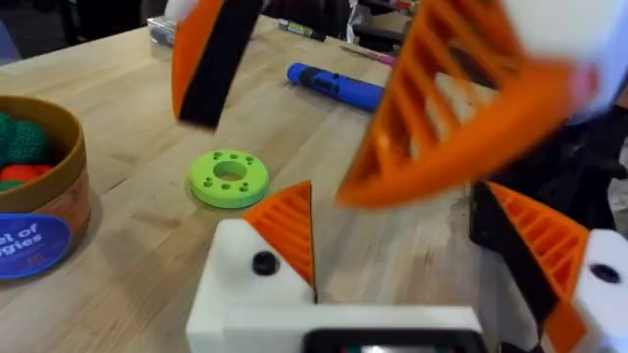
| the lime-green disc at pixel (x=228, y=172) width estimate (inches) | 3.3 |
